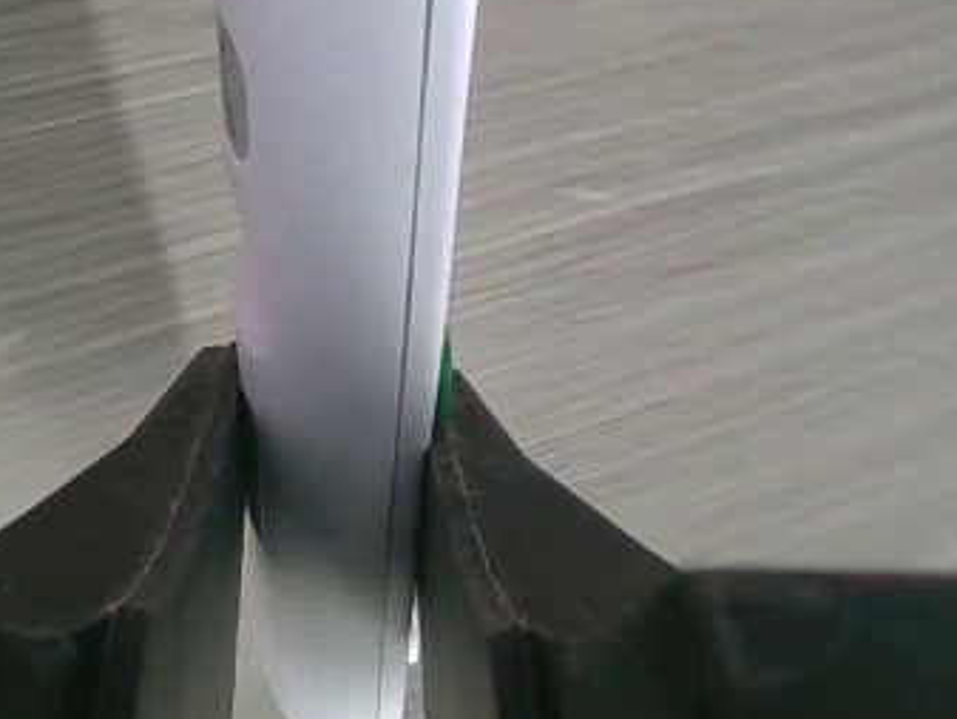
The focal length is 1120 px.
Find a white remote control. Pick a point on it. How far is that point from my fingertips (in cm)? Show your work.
Where the fingertips would meet: at (332, 389), depth ≈ 14.9 cm
White remote control: at (345, 86), depth ≈ 9.1 cm
Ahead = object depth − fingertip depth = 9.1 − 14.9 = -5.8 cm
Right of the fingertips ≈ 0.2 cm
Down from the fingertips ≈ -3.2 cm
Straight-line distance = √(ahead² + right² + down²) = √((-5.8)² + 0.2² + (-3.2)²) = 6.6 cm
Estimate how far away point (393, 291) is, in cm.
10.2
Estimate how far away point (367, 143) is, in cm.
9.3
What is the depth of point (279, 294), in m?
0.11
